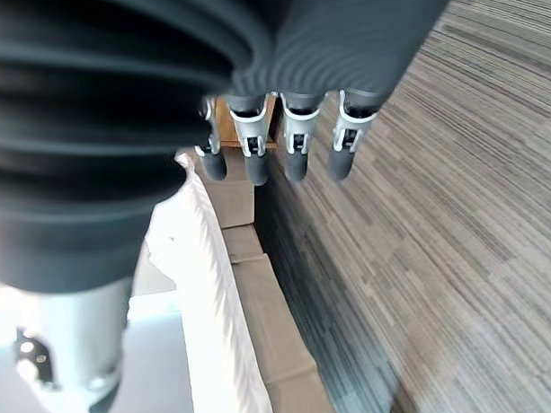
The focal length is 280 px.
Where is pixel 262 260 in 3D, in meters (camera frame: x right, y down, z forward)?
(-0.056, 0.226, 1.156)

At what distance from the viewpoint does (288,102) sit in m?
0.140

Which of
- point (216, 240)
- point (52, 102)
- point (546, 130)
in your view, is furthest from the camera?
point (216, 240)

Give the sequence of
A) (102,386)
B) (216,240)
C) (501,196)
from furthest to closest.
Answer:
1. (216,240)
2. (501,196)
3. (102,386)

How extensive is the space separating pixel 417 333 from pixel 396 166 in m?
0.514

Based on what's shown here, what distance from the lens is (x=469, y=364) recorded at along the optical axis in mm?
721

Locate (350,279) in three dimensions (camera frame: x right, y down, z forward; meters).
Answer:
(0.294, 0.291, 1.118)

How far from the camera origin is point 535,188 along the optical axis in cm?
59.9

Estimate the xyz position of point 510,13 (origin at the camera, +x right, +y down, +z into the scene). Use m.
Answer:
(0.496, -0.409, 0.631)

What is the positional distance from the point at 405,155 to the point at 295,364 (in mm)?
738

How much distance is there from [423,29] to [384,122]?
3.088 feet

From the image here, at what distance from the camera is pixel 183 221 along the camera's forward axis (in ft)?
4.115

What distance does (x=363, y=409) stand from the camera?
3.562 ft

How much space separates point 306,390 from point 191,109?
0.985 metres

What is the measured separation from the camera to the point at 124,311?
113 millimetres

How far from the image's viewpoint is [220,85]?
2.75 inches

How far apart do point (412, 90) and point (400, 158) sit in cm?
19.1

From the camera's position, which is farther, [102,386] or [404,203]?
[404,203]

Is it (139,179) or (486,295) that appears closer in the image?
(139,179)

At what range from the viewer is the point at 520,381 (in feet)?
2.031

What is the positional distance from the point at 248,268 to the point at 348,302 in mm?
426

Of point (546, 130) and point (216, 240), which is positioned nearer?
point (546, 130)

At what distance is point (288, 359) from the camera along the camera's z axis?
90.2 cm
